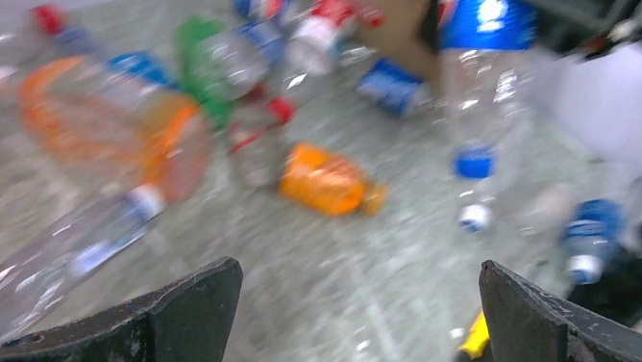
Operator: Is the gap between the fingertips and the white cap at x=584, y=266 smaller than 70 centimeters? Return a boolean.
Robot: true
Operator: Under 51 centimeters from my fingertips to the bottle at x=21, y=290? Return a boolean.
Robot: true
